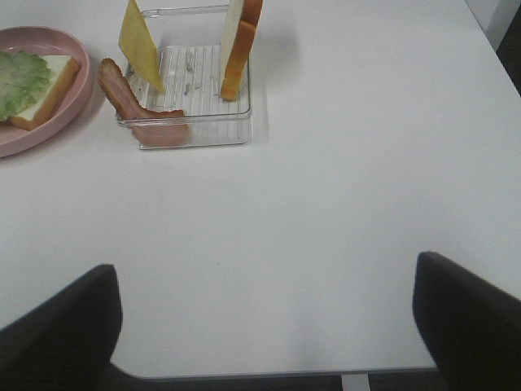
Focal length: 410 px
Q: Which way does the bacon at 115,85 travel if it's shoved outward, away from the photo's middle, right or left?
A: Left
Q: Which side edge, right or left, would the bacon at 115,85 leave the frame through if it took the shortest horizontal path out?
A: Left
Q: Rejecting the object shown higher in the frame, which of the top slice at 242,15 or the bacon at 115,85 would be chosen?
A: The bacon
